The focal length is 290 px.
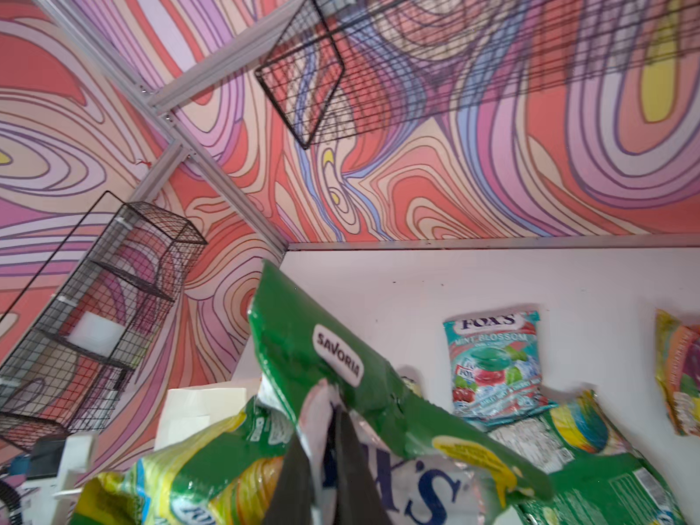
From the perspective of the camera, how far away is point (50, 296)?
44.4 centimetres

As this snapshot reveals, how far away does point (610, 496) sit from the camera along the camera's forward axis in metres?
0.339

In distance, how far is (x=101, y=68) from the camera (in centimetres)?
50.0

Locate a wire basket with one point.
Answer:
(508, 60)

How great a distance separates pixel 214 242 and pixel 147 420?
15.64 inches

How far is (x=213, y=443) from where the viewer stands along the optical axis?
0.342 feet

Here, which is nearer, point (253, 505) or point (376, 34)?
point (253, 505)

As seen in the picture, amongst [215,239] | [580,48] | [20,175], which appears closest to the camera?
[580,48]

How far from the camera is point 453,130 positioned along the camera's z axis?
469 mm

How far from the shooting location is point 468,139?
474 millimetres

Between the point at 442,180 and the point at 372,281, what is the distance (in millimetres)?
243

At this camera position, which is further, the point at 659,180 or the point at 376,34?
the point at 659,180

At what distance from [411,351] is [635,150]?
40.2 cm

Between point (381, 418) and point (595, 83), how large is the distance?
1.493 feet

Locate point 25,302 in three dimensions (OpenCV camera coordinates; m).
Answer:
(-0.524, 0.061, 0.420)

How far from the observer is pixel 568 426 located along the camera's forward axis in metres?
0.386

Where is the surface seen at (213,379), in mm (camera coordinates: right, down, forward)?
(-351, 280, 718)

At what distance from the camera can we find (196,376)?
0.679 meters
